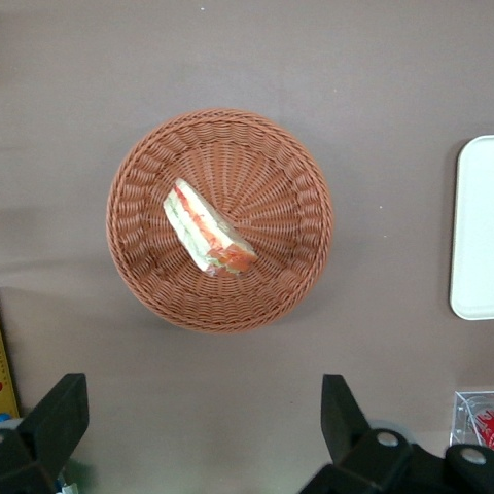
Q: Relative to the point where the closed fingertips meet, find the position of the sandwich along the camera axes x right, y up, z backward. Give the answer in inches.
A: (-0.9, 3.1, -11.8)
